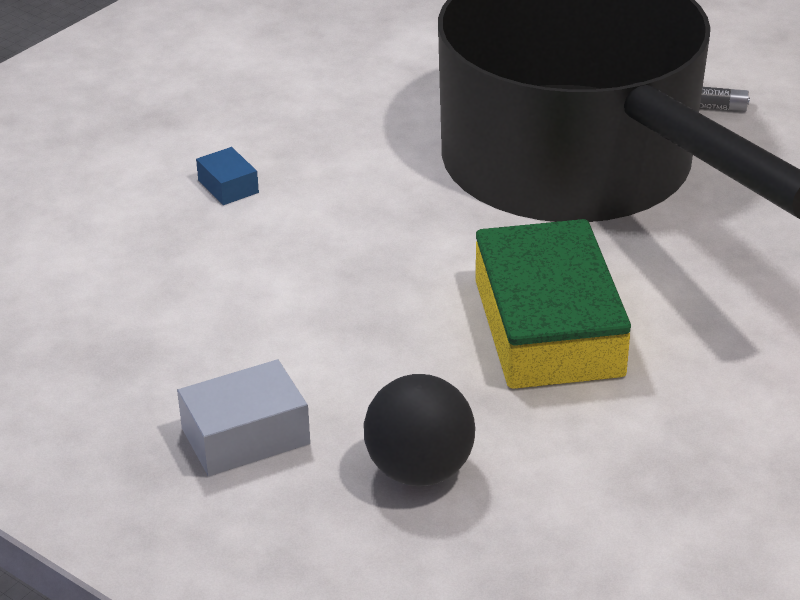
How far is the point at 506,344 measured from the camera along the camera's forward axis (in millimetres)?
906

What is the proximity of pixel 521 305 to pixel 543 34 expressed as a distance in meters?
0.29

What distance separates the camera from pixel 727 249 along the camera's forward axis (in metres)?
1.02

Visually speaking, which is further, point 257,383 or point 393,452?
point 257,383

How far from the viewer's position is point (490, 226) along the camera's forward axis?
104.0 centimetres

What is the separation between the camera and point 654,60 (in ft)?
3.69

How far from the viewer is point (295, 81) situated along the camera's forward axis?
3.886 ft

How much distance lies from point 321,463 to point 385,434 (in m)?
0.06

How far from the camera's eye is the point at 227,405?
867mm

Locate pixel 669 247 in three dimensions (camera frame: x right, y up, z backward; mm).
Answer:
(164, 32, -1020)

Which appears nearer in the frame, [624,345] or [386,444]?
[386,444]

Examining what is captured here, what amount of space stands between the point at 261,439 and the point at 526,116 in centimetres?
27.0

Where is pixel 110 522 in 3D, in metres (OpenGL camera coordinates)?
(-0.145, -0.112, -0.841)

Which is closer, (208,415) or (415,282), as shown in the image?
(208,415)

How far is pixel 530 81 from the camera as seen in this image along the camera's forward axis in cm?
116.4

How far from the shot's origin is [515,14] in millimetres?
1130

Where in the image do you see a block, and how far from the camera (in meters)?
(244, 417), 0.860 meters

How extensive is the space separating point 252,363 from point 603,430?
0.654 ft
